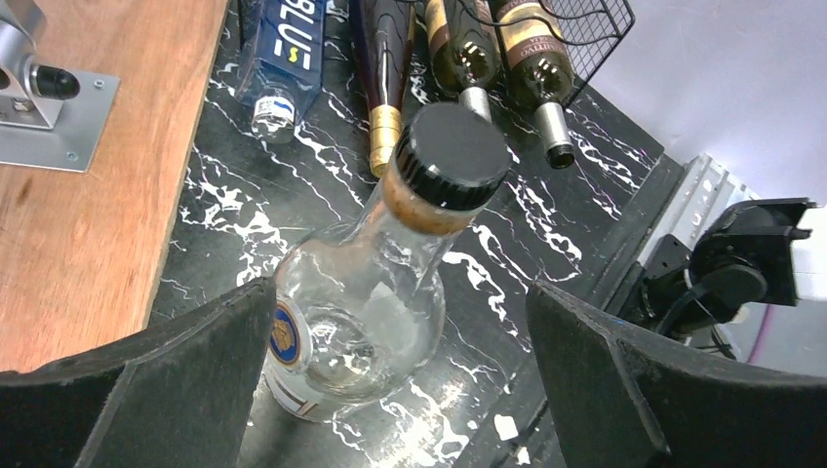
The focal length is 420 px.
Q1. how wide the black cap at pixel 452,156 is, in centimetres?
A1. About 2.7 centimetres.

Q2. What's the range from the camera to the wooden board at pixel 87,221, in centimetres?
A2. It's about 29.8 centimetres away.

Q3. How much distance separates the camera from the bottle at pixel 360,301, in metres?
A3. Close to 0.159 metres.

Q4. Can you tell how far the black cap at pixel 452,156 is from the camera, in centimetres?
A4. Roughly 10.1 centimetres from the viewpoint.

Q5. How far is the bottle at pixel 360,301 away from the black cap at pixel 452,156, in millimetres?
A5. Roughly 78 millimetres.

